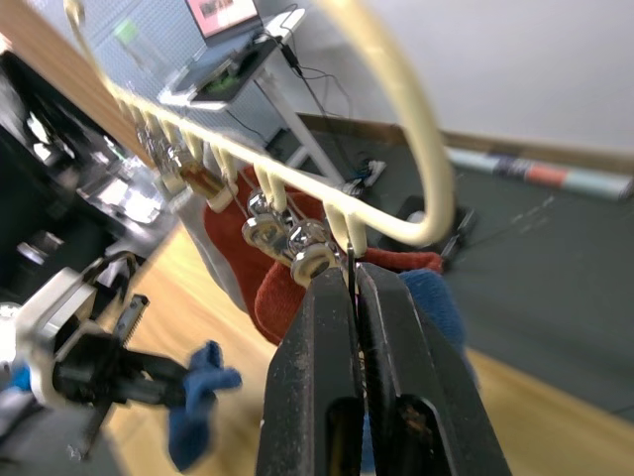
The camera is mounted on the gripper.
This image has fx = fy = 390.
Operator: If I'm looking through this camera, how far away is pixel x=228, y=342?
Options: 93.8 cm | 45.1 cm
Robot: 45.1 cm
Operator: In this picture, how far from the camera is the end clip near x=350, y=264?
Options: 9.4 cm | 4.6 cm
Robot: 9.4 cm
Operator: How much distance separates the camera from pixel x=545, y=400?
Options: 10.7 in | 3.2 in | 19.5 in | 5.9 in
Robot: 10.7 in
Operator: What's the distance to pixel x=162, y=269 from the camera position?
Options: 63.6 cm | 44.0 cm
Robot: 63.6 cm
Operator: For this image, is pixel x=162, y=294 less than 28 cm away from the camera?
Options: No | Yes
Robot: No
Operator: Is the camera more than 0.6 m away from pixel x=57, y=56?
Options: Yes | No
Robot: No
